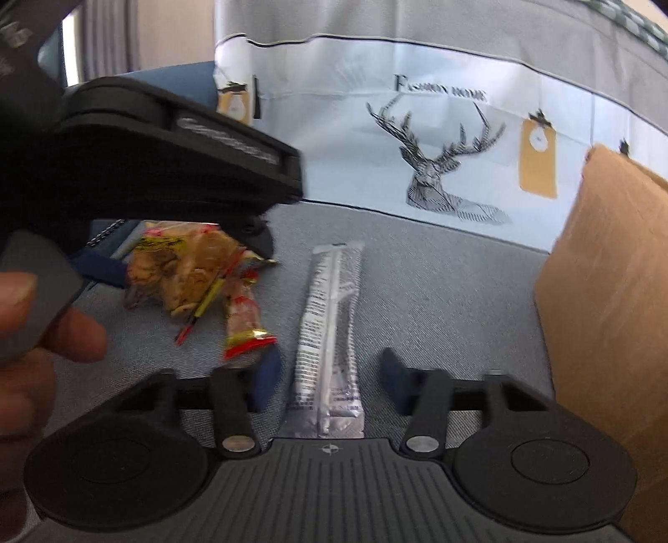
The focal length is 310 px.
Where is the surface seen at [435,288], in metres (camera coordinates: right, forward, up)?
(0.074, 0.212, -0.006)

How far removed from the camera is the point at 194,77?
29.1 centimetres

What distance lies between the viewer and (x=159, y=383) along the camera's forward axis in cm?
7.7

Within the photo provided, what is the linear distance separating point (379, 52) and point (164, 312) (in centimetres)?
41.6

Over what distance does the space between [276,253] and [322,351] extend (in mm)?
119

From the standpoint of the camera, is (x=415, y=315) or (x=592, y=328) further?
(x=415, y=315)

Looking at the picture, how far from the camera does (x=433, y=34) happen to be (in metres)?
0.321

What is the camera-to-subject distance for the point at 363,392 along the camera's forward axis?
0.455 feet

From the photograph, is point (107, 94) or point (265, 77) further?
point (265, 77)

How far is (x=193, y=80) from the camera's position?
0.942 feet

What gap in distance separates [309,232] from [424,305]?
0.119 m

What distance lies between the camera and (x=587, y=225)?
0.450ft

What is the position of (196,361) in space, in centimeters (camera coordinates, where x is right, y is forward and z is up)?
(-7.4, 15.7, -4.5)

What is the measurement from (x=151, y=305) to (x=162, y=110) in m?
0.159

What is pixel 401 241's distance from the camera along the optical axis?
25.8cm

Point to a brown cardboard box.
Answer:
(618,292)

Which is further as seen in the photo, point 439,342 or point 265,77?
point 265,77

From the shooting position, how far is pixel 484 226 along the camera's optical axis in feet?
0.956
